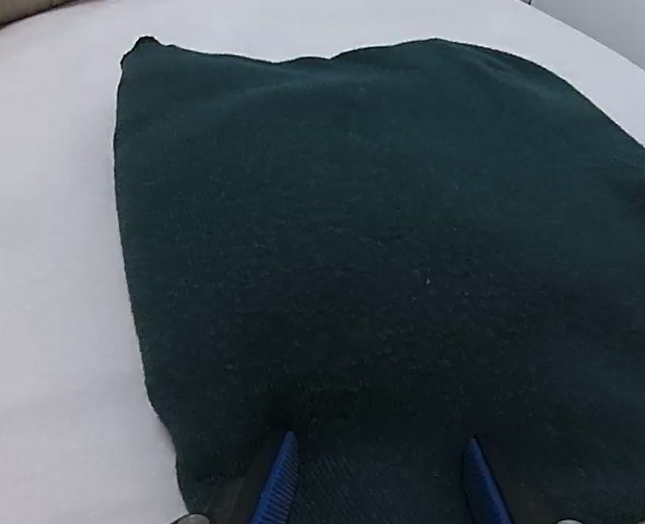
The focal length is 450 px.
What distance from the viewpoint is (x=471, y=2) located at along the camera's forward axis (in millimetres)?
480

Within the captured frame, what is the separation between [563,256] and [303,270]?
0.293 feet

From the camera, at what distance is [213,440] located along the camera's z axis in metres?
0.105

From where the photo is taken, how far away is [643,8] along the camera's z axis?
87.7 centimetres

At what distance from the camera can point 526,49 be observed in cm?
37.7

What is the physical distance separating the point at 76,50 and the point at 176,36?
10.1 cm

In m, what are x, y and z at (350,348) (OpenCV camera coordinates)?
(0.007, 0.022, 0.113)

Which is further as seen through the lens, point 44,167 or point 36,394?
point 44,167

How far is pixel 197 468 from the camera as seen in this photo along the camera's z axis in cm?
10.3

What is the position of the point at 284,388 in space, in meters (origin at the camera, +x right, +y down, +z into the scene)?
(-0.010, 0.031, 0.110)

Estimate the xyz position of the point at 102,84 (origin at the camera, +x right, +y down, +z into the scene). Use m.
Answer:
(-0.161, -0.132, 0.283)

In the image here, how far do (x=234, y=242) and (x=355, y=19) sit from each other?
33.9cm

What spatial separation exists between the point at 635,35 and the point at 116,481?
1.429 metres

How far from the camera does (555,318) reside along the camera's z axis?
0.126 m

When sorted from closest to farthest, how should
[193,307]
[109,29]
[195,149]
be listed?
[193,307], [195,149], [109,29]

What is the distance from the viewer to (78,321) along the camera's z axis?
0.481 feet

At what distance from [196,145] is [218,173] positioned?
2.1 centimetres

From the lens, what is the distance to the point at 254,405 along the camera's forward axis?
108mm

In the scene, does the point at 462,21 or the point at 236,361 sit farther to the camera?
the point at 462,21

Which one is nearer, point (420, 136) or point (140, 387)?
point (140, 387)

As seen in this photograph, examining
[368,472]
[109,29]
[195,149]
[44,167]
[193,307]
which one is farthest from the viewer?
[109,29]

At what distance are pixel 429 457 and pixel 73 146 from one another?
0.240 m

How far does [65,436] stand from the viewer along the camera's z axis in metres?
0.116
